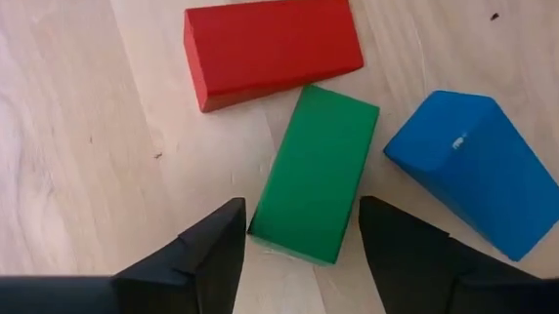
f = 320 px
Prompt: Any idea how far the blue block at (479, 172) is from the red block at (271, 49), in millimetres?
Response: 77 millimetres or so.

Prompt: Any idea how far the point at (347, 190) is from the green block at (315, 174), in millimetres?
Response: 12 millimetres or so.

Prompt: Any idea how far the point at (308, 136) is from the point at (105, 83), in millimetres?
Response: 85 millimetres or so.

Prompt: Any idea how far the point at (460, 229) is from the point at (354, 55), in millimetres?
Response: 76 millimetres or so.

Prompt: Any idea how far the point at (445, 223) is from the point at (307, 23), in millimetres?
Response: 89 millimetres or so.

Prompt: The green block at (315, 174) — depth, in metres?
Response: Close to 0.108 metres.

